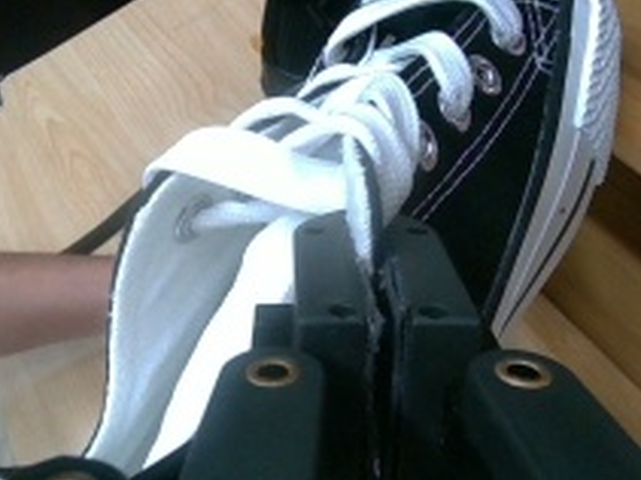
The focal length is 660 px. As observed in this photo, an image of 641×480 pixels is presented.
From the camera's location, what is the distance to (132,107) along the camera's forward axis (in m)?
0.558

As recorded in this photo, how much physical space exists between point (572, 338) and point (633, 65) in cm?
17.9

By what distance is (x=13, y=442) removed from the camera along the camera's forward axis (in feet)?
1.336

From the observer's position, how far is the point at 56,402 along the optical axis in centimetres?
41.6

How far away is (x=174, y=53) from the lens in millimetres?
588

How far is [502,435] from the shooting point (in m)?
0.065

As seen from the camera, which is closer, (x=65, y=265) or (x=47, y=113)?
(x=65, y=265)

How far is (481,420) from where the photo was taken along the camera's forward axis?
7.0 cm

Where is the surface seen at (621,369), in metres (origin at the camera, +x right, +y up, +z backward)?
(0.154, -0.067, -0.346)

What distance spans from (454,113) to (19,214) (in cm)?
45.1

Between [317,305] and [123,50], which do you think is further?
[123,50]

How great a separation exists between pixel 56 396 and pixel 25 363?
0.040m

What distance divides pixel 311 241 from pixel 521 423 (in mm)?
45

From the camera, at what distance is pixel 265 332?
0.281 feet

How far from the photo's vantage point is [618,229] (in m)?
0.391

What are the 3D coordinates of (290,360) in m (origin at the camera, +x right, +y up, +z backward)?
(-0.003, -0.013, -0.074)

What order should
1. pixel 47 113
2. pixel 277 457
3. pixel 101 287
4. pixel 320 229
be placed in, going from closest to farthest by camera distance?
pixel 277 457, pixel 320 229, pixel 101 287, pixel 47 113

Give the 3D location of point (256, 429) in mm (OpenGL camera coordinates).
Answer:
(-6, -18, -63)

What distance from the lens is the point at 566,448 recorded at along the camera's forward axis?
0.062 metres

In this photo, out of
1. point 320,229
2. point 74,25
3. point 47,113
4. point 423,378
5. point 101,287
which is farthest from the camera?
point 74,25

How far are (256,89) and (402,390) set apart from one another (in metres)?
0.478

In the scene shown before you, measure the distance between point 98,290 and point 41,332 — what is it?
0.133 ft
